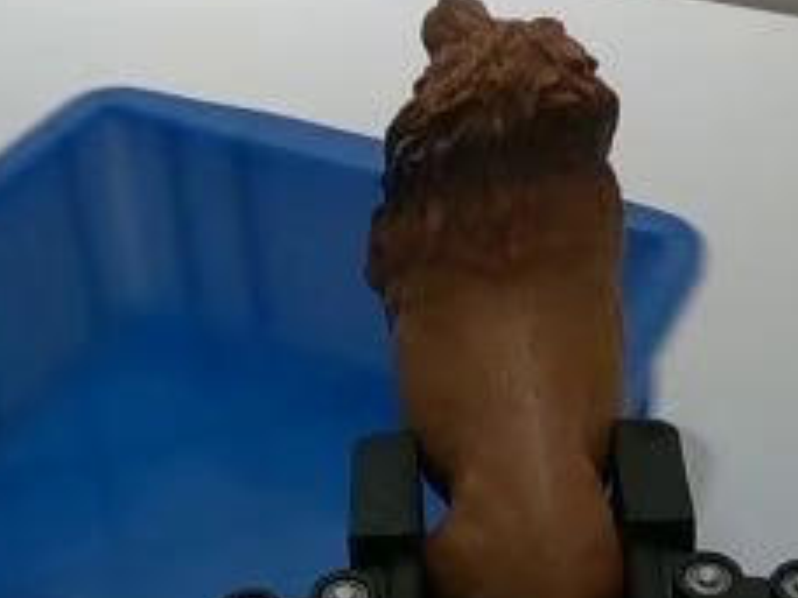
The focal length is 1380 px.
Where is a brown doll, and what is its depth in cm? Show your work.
Pixel: (491, 295)
Edges: (397, 363), (621, 363)
Apparent size = 621 - 397 = 224 px
True size ~ 2.7 cm
Depth = focal length * true size / apparent size = 1380 * 2.7 / 224 = 16.6 cm
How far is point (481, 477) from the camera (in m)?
0.15
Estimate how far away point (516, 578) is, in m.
0.15
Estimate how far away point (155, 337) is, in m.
0.40
